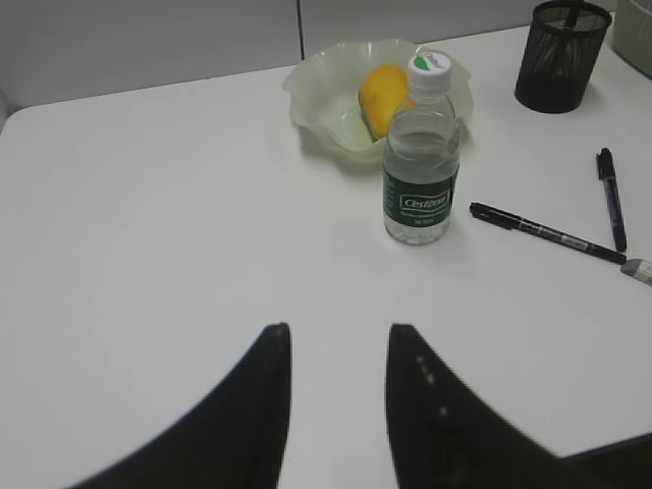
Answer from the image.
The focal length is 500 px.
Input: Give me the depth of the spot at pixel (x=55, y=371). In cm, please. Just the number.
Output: 39.4
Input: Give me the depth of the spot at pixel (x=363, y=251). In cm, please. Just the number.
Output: 46.1
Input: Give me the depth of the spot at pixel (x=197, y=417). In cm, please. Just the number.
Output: 7.8
